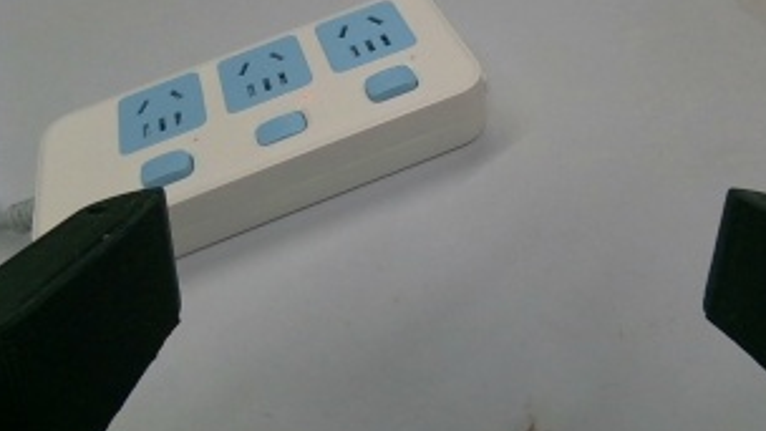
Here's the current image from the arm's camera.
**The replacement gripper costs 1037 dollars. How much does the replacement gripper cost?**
The replacement gripper costs 1037 dollars.

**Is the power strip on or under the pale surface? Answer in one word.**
On

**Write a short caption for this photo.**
Power strip near a robot gripper

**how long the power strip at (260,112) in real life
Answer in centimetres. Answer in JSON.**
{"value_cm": 16.4}

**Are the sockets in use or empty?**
All three sockets are empty, with nothing plugged in.

